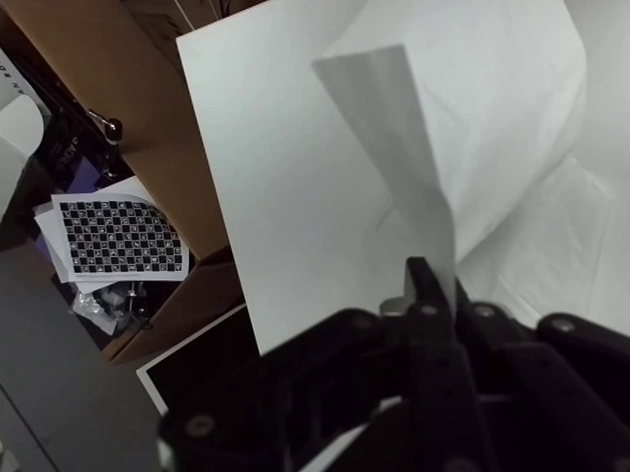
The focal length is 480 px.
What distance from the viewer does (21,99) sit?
1098mm

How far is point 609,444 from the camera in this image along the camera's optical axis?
2.80 inches

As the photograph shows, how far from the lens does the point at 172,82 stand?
126.0cm

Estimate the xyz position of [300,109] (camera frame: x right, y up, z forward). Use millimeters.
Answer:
(-15, 130, 494)

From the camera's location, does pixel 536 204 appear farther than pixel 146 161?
No

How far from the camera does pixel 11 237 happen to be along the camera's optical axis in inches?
52.74

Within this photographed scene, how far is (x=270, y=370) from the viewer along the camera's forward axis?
0.102 metres

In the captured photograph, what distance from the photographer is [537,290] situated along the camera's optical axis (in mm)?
397

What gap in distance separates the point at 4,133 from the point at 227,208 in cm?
76.0

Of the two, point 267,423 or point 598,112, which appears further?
point 598,112

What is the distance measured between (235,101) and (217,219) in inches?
22.44

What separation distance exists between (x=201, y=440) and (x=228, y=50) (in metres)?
0.502

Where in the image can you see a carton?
(137, 131)

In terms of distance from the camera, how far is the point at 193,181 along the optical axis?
1099 mm

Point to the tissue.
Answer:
(498,124)

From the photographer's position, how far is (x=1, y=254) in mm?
1345

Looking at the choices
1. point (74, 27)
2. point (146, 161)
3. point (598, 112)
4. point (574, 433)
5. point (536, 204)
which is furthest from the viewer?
point (74, 27)

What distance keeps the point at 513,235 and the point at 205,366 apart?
1075 millimetres

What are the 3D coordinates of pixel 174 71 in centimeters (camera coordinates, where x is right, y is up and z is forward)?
(-36.6, 43.4, 129.2)
